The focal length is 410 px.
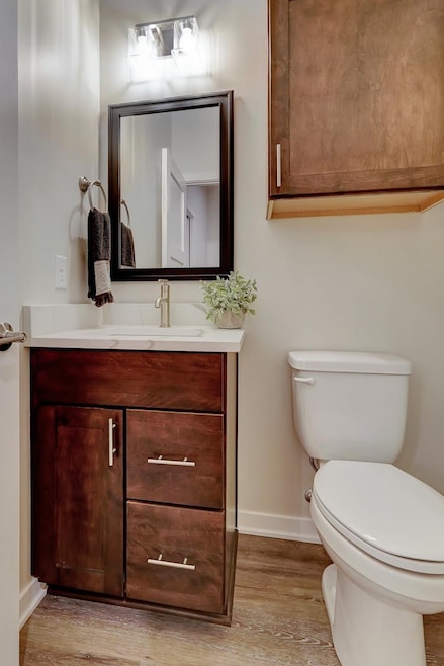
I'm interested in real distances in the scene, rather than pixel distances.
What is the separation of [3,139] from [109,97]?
115 centimetres

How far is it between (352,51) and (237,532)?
1.89 m

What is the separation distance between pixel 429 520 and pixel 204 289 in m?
1.11

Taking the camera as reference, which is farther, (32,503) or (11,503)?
(32,503)

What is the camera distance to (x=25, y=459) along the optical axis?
125 centimetres

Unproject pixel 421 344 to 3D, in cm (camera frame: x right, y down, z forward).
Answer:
(79, 5, 173)

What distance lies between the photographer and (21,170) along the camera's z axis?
1.23 metres

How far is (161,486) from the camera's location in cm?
121

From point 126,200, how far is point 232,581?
5.26ft

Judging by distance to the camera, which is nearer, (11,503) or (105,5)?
(11,503)

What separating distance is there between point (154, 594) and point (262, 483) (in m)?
0.72

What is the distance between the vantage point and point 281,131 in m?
1.43

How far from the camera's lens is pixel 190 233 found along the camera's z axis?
181 cm

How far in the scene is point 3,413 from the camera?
0.93m

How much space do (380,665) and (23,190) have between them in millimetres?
1652

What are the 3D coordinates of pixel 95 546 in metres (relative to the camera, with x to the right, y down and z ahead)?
(-0.40, 0.67, 1.25)

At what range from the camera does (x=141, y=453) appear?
121 centimetres

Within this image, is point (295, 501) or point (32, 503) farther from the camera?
point (295, 501)

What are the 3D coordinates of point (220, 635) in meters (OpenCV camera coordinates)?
(-0.01, 0.92, 1.24)

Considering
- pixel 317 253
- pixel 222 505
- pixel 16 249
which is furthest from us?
pixel 317 253

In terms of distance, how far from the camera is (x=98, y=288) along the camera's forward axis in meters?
1.59

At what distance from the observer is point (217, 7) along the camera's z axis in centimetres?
178

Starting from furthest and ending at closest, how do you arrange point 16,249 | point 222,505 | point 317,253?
1. point 317,253
2. point 222,505
3. point 16,249
